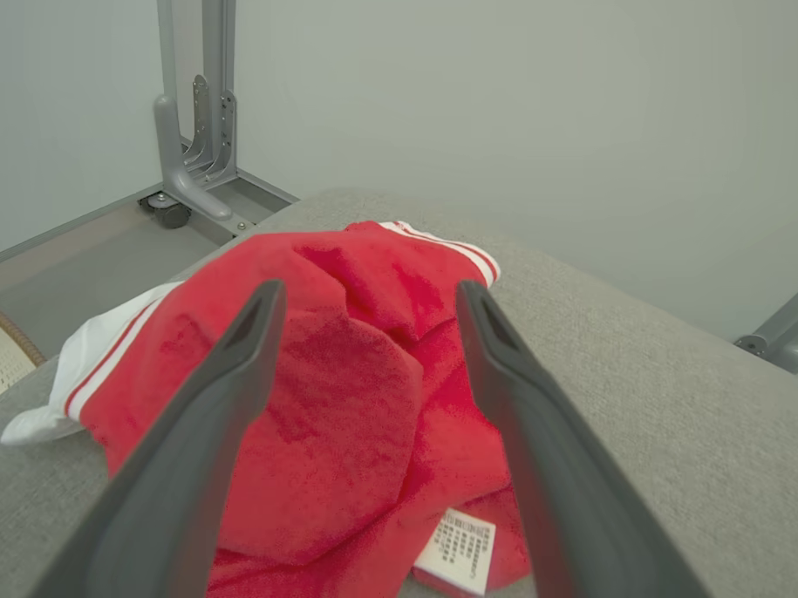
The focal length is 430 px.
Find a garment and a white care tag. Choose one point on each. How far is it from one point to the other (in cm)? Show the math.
Garment: pixel (372, 444), depth ~ 14.8 cm
White care tag: pixel (453, 557), depth ~ 15.3 cm
Difference across the image ~ 5.3 cm
Depth difference = 15.3 - 14.8 = 0.5 cm
Total distance = sqrt(difference across the image**2 + depth difference**2) = sqrt(5.3**2 + 0.5**2) = 5.3 cm
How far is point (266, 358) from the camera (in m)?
0.09
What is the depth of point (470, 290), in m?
0.10
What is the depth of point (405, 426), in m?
0.15
